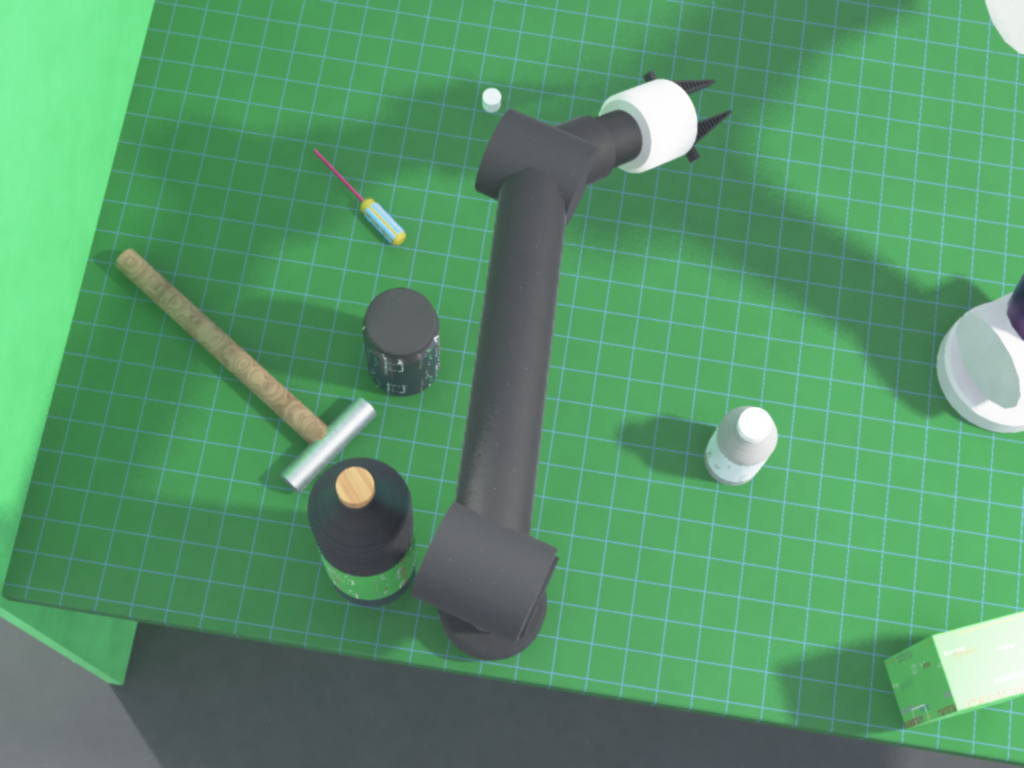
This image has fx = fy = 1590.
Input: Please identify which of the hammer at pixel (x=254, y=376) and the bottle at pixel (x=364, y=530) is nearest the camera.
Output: the bottle
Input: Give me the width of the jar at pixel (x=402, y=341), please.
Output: approx. 0.07 m
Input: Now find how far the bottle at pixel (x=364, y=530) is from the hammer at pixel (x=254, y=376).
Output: approx. 0.34 m
